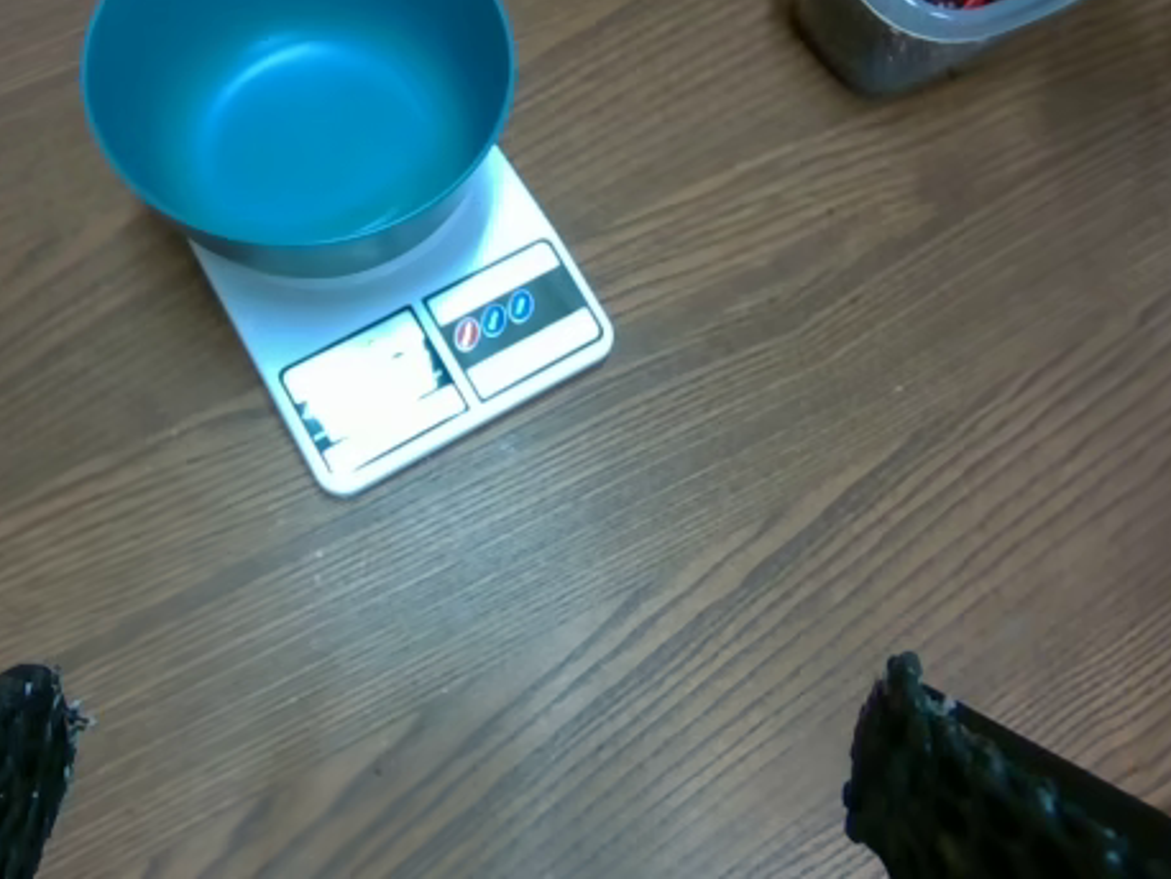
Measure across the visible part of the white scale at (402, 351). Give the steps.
Real size ≈ 15.0 cm
Edges: (263, 376), (547, 225)
Size in pixels = sqrt((547 - 263)^2 + (376 - 225)^2) = 322 px
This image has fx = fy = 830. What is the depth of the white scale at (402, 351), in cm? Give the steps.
Depth = focal length * real size / size in pixels = 830 * 15.0 / 322 = 38.7 cm
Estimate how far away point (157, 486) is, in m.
0.37
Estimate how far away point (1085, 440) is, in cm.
39.8
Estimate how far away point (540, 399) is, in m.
0.39
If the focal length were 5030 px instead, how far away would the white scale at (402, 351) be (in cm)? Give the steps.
Depth = focal length * real size / size in pixels = 5030 * 15.0 / 322 = 234.3 cm
